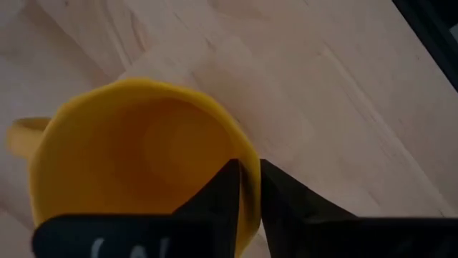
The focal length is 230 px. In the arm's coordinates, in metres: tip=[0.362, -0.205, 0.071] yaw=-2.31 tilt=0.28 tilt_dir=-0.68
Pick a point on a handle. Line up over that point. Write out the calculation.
Handle: at (26, 130)
Spot straight below the gripper: (245, 148)
Gap right in the picture ≈ -0.104 m
Gap up in the picture ≈ 0.020 m
Picture right, in the arm's axes = (cos(yaw), sin(yaw)) = (cos(-2.31), sin(-2.31)) = (-0.674, -0.739)
Picture up, in the arm's axes = (-sin(yaw), cos(yaw)) = (0.739, -0.674)
Move = gap right × picture right + gap up × picture up = -0.104 × (-0.674, -0.739) + 0.020 × (0.739, -0.674) = (0.085, 0.063) m
Goal = tip + move = (0.362, -0.205) + (0.085, 0.063) = (0.447, -0.142) m
Length of the move = √(0.085² + 0.063²) = 0.106 m
Lined up already (within 0.02 m)? 0.106 ≥ 0.02, so no
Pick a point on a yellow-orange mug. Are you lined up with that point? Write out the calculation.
Yellow-orange mug: at (164, 150)
Spot straight below the gripper: (245, 148)
Gap right in the picture ≈ -0.056 m
Gap up in the picture ≈ 0.003 m
Picture right, in the arm's axes = (cos(yaw), sin(yaw)) = (cos(-2.31), sin(-2.31)) = (-0.674, -0.739)
Picture up, in the arm's axes = (-sin(yaw), cos(yaw)) = (0.739, -0.674)
Move = gap right × picture right + gap up × picture up = -0.056 × (-0.674, -0.739) + 0.003 × (0.739, -0.674) = (0.040, 0.039) m
Goal = tip + move = (0.362, -0.205) + (0.040, 0.039) = (0.402, -0.166) m
Length of the move = √(0.040² + 0.039²) = 0.056 m
Lined up (within 0.02 m)? 0.056 ≥ 0.02, so no
